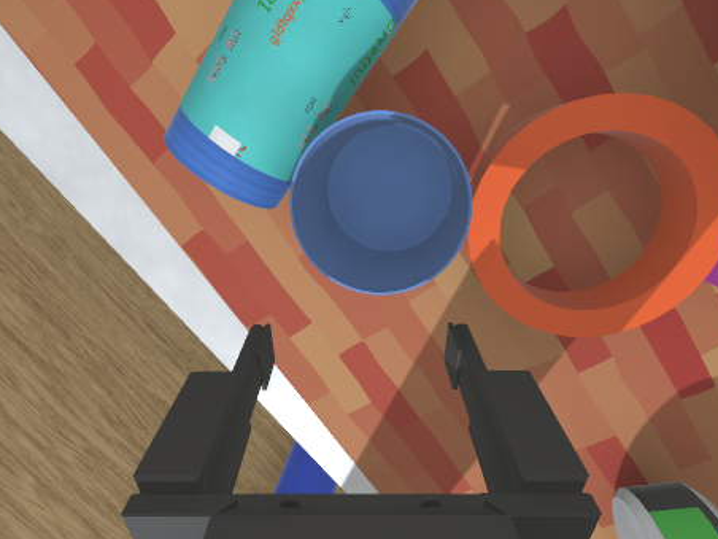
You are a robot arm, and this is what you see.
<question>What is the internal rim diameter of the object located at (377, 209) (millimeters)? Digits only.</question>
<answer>61</answer>
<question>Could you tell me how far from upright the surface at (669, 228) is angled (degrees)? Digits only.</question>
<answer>0</answer>
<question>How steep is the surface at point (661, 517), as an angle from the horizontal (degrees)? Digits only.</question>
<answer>88</answer>
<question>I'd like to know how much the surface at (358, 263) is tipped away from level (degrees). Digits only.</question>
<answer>90</answer>
